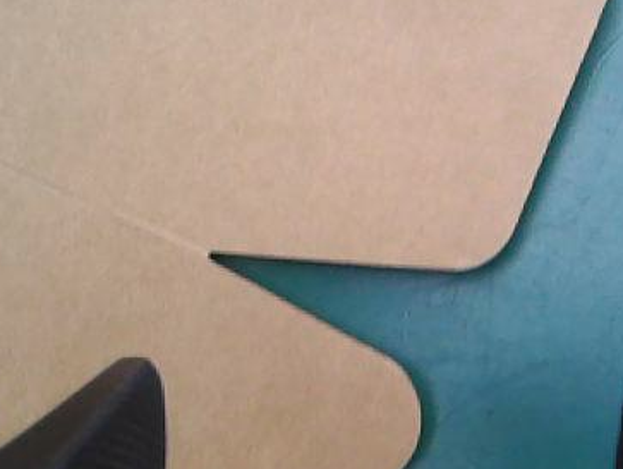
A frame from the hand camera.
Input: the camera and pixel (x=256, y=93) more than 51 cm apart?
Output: no
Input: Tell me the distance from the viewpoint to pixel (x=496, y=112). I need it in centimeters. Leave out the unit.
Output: 28.0
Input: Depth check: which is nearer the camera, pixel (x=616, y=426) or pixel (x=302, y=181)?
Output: pixel (x=616, y=426)
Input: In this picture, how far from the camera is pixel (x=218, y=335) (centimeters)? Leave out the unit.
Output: 29.9
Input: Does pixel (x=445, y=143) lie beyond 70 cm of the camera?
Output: no
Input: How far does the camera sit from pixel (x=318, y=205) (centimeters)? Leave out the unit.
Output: 29.5
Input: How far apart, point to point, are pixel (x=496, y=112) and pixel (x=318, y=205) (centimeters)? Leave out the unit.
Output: 6.9
